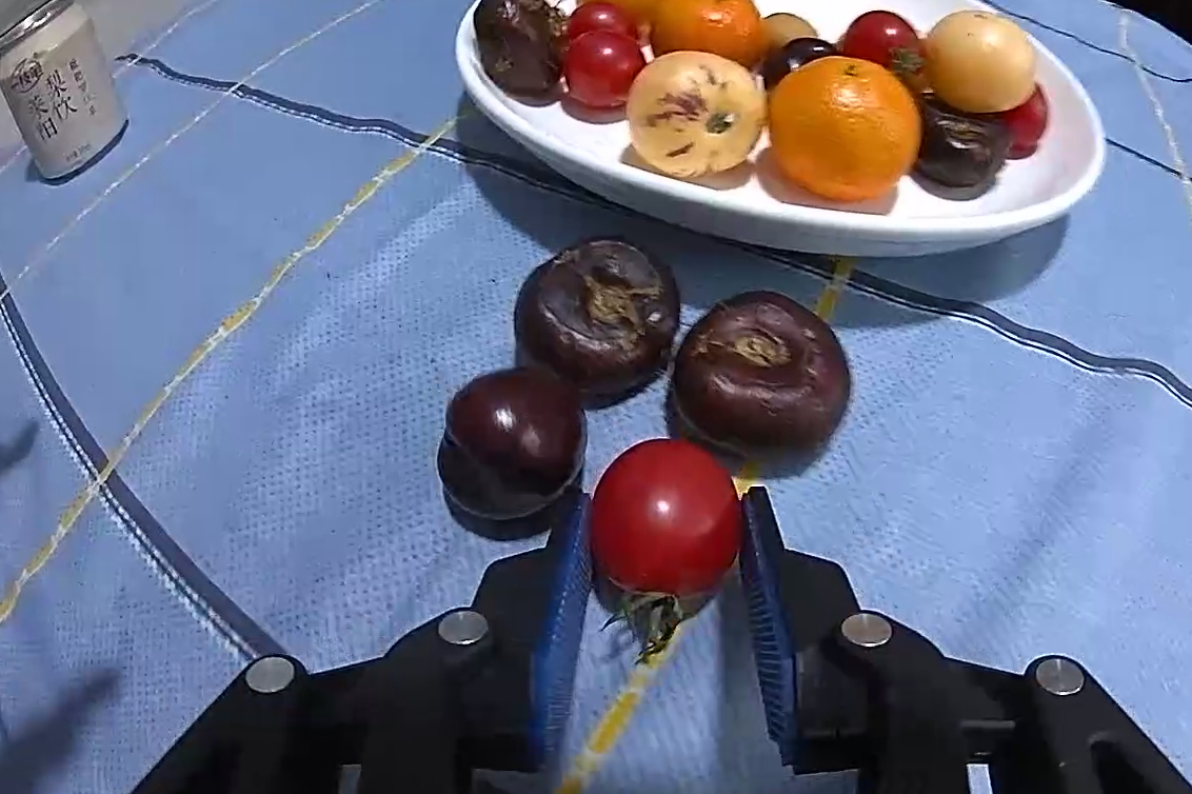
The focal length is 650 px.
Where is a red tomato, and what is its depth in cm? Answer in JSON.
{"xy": [664, 516], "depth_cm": 11.0}
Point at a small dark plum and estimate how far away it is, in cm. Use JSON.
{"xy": [514, 434], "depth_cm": 11.8}
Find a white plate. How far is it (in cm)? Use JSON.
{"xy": [1033, 216], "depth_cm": 15.6}
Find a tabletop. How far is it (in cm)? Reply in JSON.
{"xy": [1138, 469], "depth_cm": 14.5}
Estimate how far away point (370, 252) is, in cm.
18.6
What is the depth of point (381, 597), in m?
0.123
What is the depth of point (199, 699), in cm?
10.0
